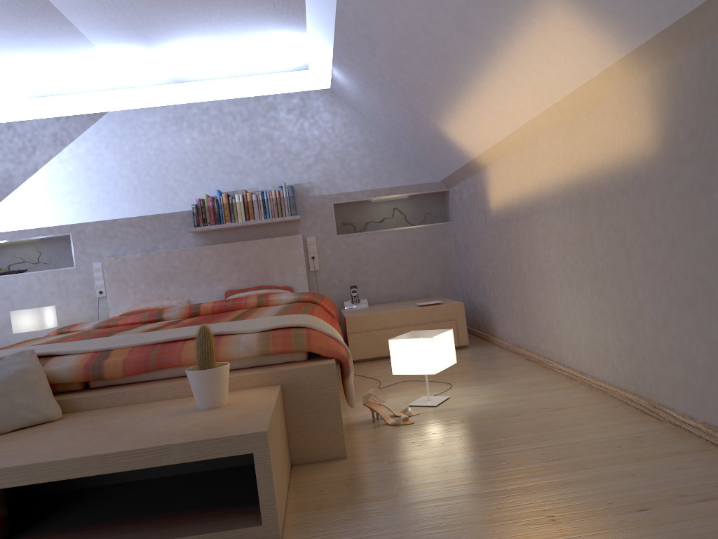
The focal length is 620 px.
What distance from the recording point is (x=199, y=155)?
5249mm

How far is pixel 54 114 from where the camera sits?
5167 mm

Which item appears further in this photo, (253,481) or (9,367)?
(9,367)

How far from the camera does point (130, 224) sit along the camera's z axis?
17.1 feet

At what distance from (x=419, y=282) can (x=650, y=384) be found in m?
3.07

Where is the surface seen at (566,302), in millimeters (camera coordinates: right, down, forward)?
(1037, 166, 3100)

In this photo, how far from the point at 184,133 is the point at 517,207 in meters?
2.97

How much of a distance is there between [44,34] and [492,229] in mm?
3158

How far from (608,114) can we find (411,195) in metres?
3.17

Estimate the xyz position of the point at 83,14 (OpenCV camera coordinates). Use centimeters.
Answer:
(-165, -153, 372)

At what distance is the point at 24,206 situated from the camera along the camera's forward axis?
5158mm

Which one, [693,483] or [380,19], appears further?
[380,19]

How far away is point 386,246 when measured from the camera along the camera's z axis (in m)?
5.36

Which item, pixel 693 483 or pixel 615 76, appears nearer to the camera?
pixel 693 483

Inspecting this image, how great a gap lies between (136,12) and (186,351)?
245 cm

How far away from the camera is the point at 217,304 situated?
417cm

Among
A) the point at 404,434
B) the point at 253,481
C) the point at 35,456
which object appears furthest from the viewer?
the point at 404,434

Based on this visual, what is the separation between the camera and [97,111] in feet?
17.0

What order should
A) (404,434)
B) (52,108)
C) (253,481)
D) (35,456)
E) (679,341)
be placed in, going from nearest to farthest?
(35,456), (253,481), (679,341), (404,434), (52,108)

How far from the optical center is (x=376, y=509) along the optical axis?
5.92 feet

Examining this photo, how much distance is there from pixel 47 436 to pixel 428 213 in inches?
159

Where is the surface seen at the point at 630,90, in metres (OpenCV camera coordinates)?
(0.99, -0.65, 2.27)

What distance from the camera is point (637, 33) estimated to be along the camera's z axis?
2.00m
